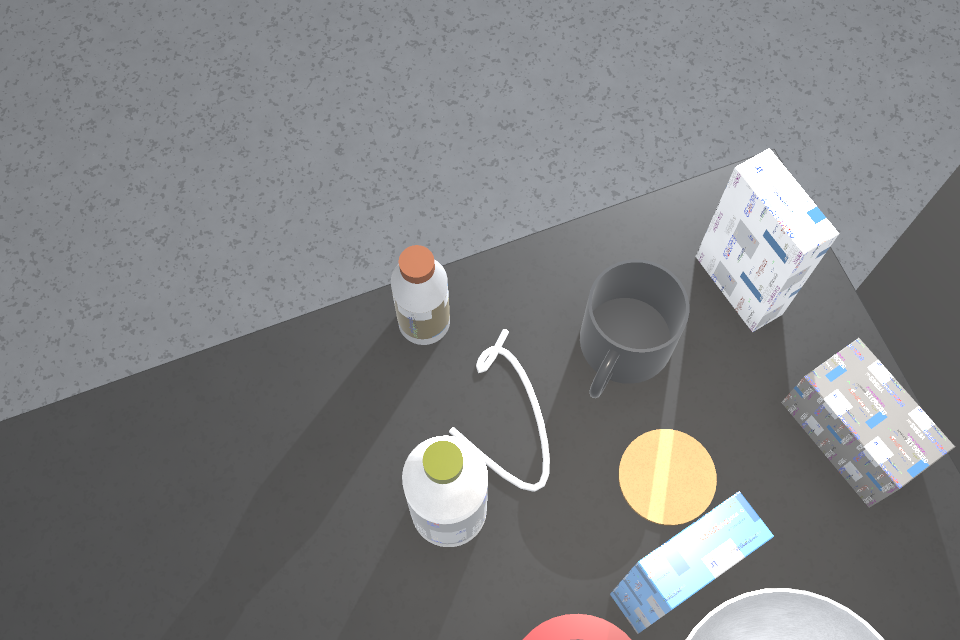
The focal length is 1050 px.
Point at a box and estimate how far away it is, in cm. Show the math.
Position in the image: (866, 423)
Opposite edges: (819, 366), (913, 478)
Span in pixels = sqrt((913 - 819)^2 + (478 - 366)^2) = 146 px
Actual span ≈ 11.8 cm
Depth = focal length * actual span / span in pixels = 1050 * 11.8 / 146 = 84.9 cm
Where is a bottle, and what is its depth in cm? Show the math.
Position in the image: (446, 490)
Opposite edges: (404, 491), (487, 491)
Span in pixels = 487 - 404 = 83 px
Actual span ≈ 6.4 cm
Depth = focal length * actual span / span in pixels = 1050 * 6.4 / 83 = 81.0 cm
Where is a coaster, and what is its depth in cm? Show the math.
Position in the image: (667, 477)
Opposite edges: (623, 455), (711, 499)
Span in pixels = sqrt((711 - 623)^2 + (499 - 455)^2) = 98 px
Actual span ≈ 8.7 cm
Depth = focal length * actual span / span in pixels = 1050 * 8.7 / 98 = 93.2 cm
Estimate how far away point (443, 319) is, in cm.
96.5
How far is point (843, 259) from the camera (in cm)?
189.0
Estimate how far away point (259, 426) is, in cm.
96.7
